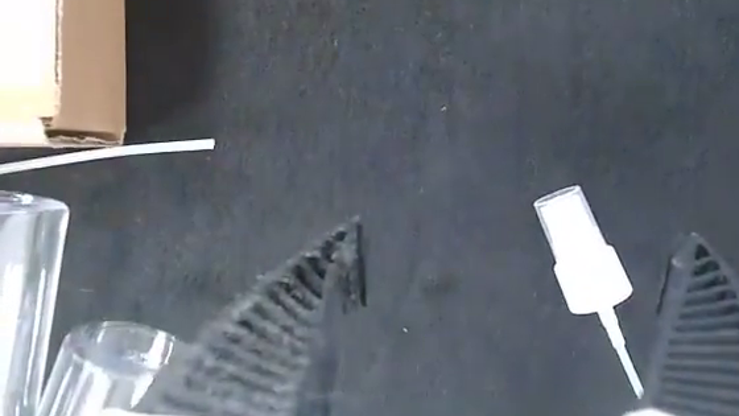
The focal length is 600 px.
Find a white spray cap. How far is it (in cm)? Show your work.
Pixel: (590, 274)
Opposite edges: (568, 307), (628, 281)
Apparent size = √((628 - 568)² + (307 - 281)²) = 65 px
True size ≈ 2.4 cm
Depth = focal length × true size / apparent size = 600 × 2.4 / 65 = 22.2 cm
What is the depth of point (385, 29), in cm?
21.7
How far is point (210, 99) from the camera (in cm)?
21.3
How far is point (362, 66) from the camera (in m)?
0.216
